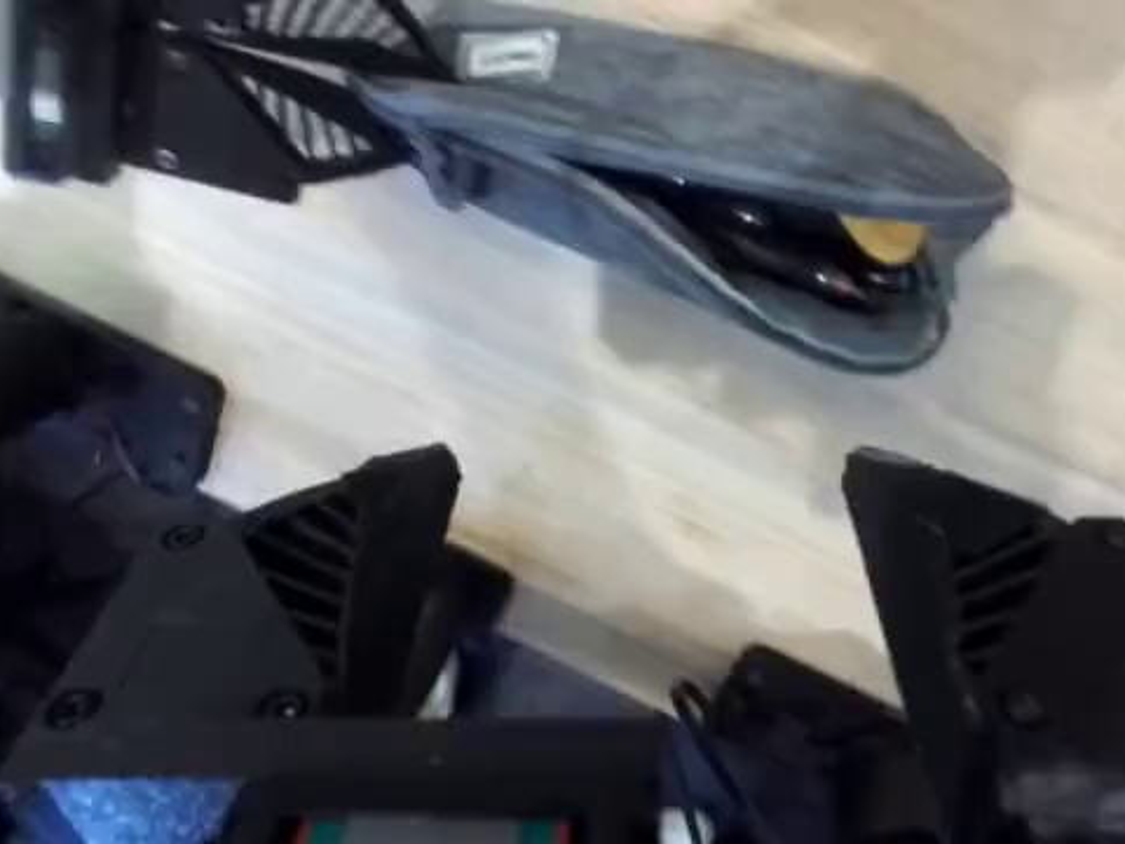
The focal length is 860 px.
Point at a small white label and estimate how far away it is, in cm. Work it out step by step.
Position in the image: (498, 55)
Edge pixels: (458, 56), (554, 56)
Apparent size = 554 − 458 = 96 px
Physical size ≈ 3.5 cm
Distance = focal length × physical size ÷ apparent size = 860 × 3.5 ÷ 96 = 31.4 cm
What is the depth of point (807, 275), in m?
0.32
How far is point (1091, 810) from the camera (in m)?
0.10
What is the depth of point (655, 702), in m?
0.47
